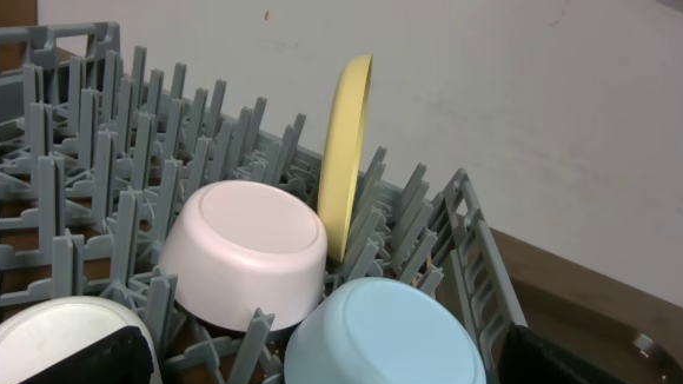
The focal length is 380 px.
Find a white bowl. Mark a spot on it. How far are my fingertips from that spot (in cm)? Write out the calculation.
Where the fingertips would meet: at (315, 347), depth ≈ 9.5 cm
White bowl: at (244, 255), depth ≈ 22.2 cm
Forward = object depth − fingertip depth = 22.2 − 9.5 = 12.7 cm
Right of the fingertips ≈ -4.3 cm
Down from the fingertips ≈ -0.9 cm
Distance = √(forward² + right² + down²) = √(12.7² + (-4.3)² + (-0.9)²) = 13.4 cm
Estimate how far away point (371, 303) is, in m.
0.223
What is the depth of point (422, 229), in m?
0.398
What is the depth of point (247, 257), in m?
0.222
